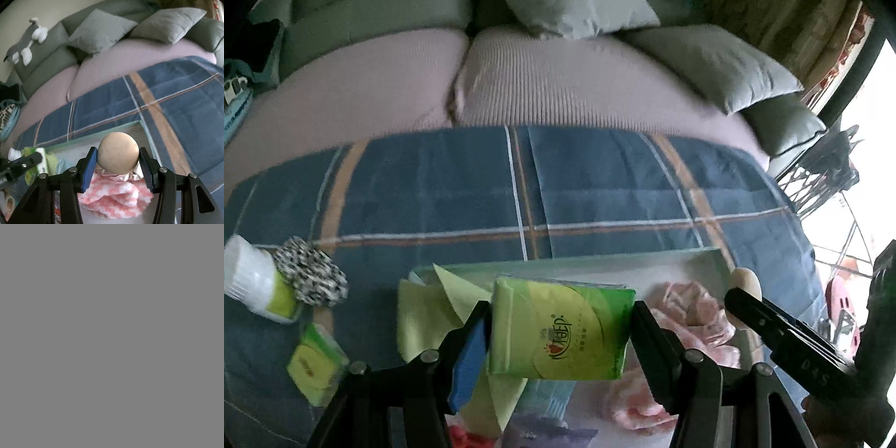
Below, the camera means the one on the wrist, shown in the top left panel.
Q1. How much distance lies between the pink-and-white fluffy cloth seen at x=114, y=196 and the beige ball seen at x=118, y=153, point to point (meters)? A rough figure will do.
A1. 0.08 m

Q2. Range to pixel x=98, y=184 (meters)? A rough figure will do.
A2. 0.13 m

Q3. Let me know the depth of the pink-and-white fluffy cloth seen at x=114, y=196. Measure in meters. A rough figure will do.
A3. 0.12 m

